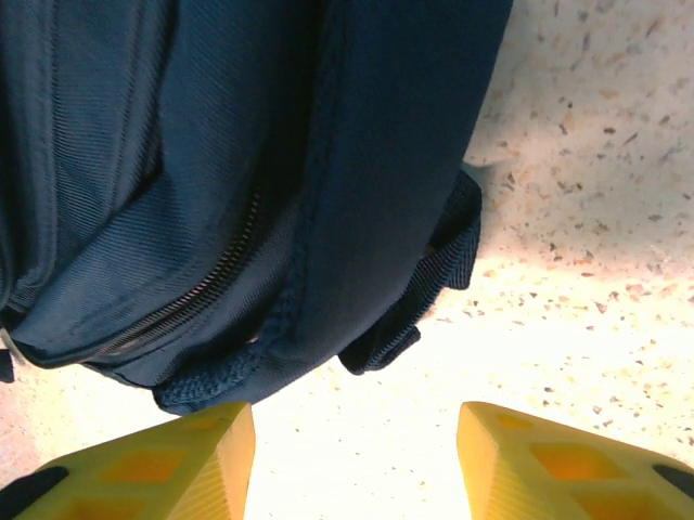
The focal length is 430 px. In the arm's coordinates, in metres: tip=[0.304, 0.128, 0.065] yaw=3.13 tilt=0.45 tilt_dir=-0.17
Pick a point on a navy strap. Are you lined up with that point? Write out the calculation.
Navy strap: at (447, 264)
Spot straight below the gripper: (419, 321)
Error right in the picture ≈ 0.008 m
Error up in the picture ≈ 0.021 m
Picture right, in the arm's axes = (cos(yaw), sin(yaw)) = (cos(3.13), sin(3.13)) = (-1.000, 0.012)
Picture up, in the arm's axes = (-sin(yaw), cos(yaw)) = (-0.012, -1.000)
Move = error right · picture right + error up · picture up = 0.008 · (-1.000, 0.012) + 0.021 · (-0.012, -1.000) = (-0.008, -0.021) m
Target = tip + move = (0.304, 0.128) + (-0.008, -0.021) = (0.296, 0.107) m
Distance to move = √((-0.008)² + (-0.021)²) = 0.022 m
Lined up (within 0.02 m)? 0.022 ≥ 0.02, so no
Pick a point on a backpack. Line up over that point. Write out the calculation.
Backpack: at (171, 200)
Spot straight below the gripper: (419, 321)
Error right in the picture ≈ -0.048 m
Error up in the picture ≈ 0.044 m
Picture right, in the arm's axes = (cos(yaw), sin(yaw)) = (cos(3.13), sin(3.13)) = (-1.000, 0.012)
Picture up, in the arm's axes = (-sin(yaw), cos(yaw)) = (-0.012, -1.000)
Move = error right · picture right + error up · picture up = -0.048 · (-1.000, 0.012) + 0.044 · (-0.012, -1.000) = (0.047, -0.045) m
Target = tip + move = (0.304, 0.128) + (0.047, -0.045) = (0.351, 0.083) m
Distance to move = √(0.047² + (-0.045)²) = 0.065 m
Lined up already (within 0.02 m)? 0.065 ≥ 0.02, so no
